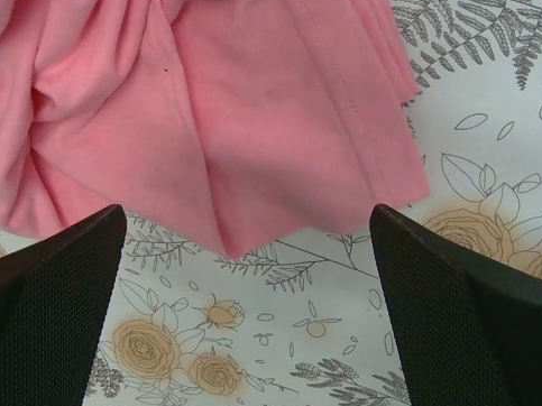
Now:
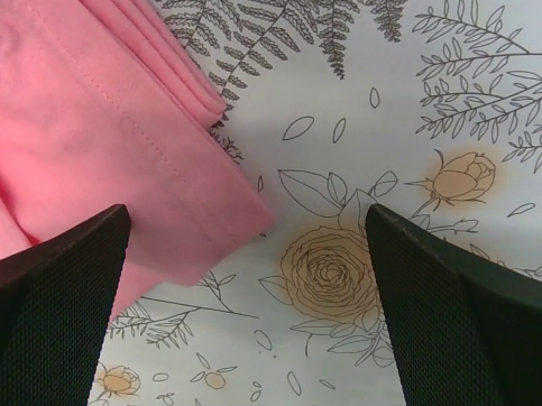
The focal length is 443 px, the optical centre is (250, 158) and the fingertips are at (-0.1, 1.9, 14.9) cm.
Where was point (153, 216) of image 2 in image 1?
[329, 168]
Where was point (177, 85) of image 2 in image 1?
[391, 63]
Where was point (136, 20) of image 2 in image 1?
[373, 3]
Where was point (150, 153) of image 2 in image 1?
[348, 113]
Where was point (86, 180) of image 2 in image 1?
[277, 124]
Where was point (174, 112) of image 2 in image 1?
[383, 85]
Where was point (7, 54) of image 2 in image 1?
[247, 4]
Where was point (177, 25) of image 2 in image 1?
[398, 15]
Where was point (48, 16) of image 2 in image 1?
out of view
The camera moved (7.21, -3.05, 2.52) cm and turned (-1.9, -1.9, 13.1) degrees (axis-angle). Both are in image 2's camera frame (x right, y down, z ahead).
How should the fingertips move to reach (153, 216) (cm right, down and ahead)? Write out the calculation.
Match in image 1: (329, 168)
Lens distortion: small
Without the rotation = (329, 168) rotated by (1.9, 1.9, -13.1) degrees = (343, 133)
Parallax in x = 343 − 153 = 190 px
Pixels from centre = 343 − 250 = 93 px
Depth = (focal length × move right − pixels from centre × move ahead) ÷ parallax = (443 × 7.21 − 93 × 2.52) ÷ 190 = (3194.03 − 234.36) ÷ 190 = 2959.67 ÷ 190 = 15.6 cm
Right of the camera = (x − centre x) × depth ÷ focal length = (153 − 250) × 15.6 ÷ 443 = -3.4 cm
Down from the camera = (y − centre y) × depth ÷ focal length = (216 − 158) × 15.6 ÷ 443 = 2.0 cm
Offset = (right, down, depth) − fingertips = (-3.4, 2.0, 15.6) − (-0.1, 1.9, 14.9) = (-3.3, 0.1, 0.7) cm
Between the fingers? maybe
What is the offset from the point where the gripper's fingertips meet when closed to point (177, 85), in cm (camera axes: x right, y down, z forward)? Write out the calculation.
Match in image 1: (391, 63)
Lens distortion: small
Without the rotation = (391, 63) rotated by (1.9, 1.9, -13.1) degrees = (381, 15)
Parallax in x = 381 − 177 = 204 px
Pixels from centre = 381 − 250 = 131 px
Depth = (focal length × move right − pixels from centre × move ahead) ÷ parallax = (443 × 7.21 − 131 × 2.52) ÷ 204 = (3194.03 − 330.12) ÷ 204 = 2863.91 ÷ 204 = 14.0 cm
Right of the camera = (x − centre x) × depth ÷ focal length = (177 − 250) × 14.0 ÷ 443 = -2.3 cm
Down from the camera = (y − centre y) × depth ÷ focal length = (85 − 158) × 14.0 ÷ 443 = -2.3 cm
Offset = (right, down, depth) − fingertips = (-2.3, -2.3, 14.0) − (-0.1, 1.9, 14.9) = (-2.2, -4.2, -0.9) cm
Between the fingers? no
